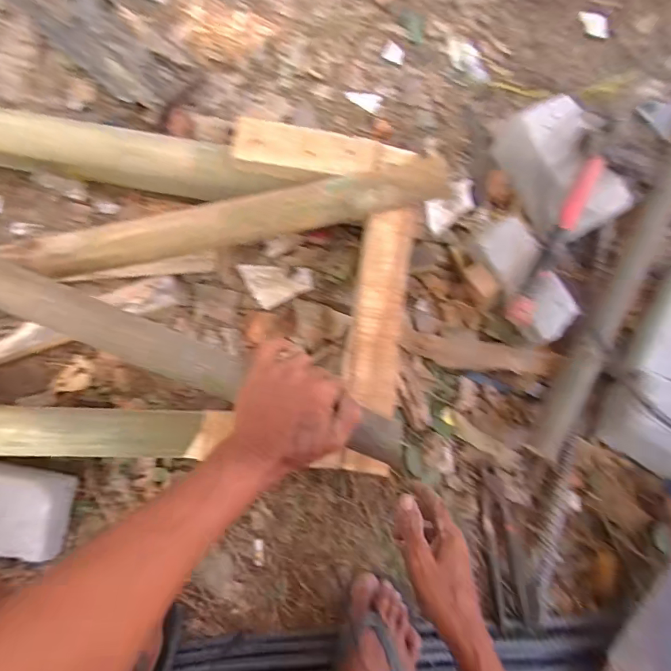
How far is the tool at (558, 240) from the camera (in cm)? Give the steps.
Edges: (597, 155), (513, 324)
Real size across the view: about 26.7 cm
Size in the image = sqrt((597 - 513)^2 + (324 - 155)^2) = 189 px
Focal length: about 450 px
Depth = focal length * real size / size in the image = 450 * 26.7 / 189 = 63.6 cm
